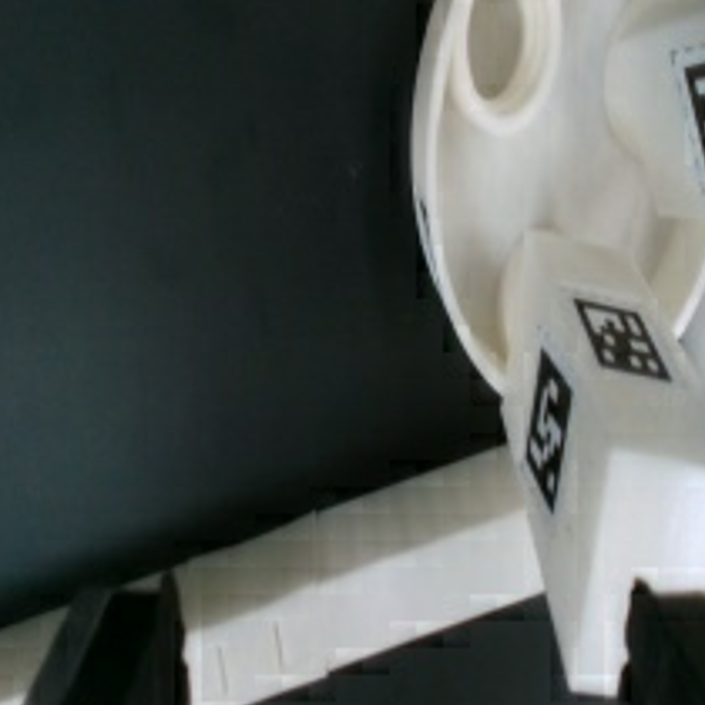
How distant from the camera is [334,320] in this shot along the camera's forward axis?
0.659 ft

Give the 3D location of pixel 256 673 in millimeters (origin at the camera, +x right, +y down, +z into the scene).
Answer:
(-34, 64, 190)

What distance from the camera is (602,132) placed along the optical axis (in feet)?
0.609

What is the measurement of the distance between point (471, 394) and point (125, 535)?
0.456 feet

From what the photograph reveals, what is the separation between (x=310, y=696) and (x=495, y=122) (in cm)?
15.3

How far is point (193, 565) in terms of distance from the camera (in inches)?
8.30

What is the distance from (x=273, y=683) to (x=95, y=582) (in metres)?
0.078

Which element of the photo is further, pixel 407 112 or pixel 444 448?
pixel 444 448

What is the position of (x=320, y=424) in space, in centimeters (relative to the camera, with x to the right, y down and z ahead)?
(-1.2, 1.6, 20.8)

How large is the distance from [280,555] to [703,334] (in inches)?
6.55

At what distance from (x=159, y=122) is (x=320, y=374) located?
0.075 m

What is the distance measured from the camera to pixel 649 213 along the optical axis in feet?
0.625

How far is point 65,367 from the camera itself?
0.645 feet

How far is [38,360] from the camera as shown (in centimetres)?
19.5

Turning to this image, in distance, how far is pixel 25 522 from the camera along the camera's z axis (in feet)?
0.676

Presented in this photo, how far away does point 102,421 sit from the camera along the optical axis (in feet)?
0.660

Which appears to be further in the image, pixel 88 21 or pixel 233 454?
pixel 233 454

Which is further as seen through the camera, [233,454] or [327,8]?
[233,454]

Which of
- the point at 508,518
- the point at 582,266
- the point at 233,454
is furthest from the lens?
the point at 233,454

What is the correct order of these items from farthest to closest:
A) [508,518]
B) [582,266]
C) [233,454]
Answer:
[233,454]
[508,518]
[582,266]

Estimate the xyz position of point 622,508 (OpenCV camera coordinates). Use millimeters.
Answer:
(61, 20, 119)

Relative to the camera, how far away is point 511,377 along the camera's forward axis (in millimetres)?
173

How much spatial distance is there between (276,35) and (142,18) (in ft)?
0.143
